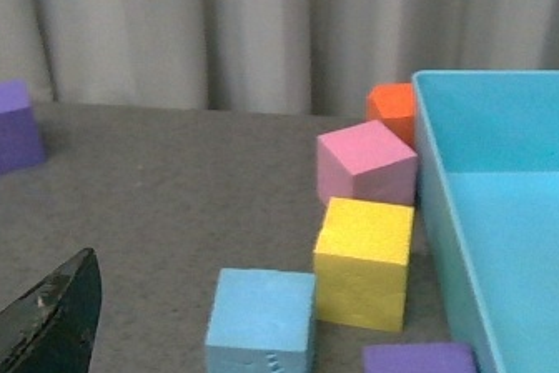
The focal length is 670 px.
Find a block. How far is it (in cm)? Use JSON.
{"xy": [262, 322], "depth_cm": 38.6}
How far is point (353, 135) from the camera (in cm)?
54.5
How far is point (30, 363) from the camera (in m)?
0.078
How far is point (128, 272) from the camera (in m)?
0.501
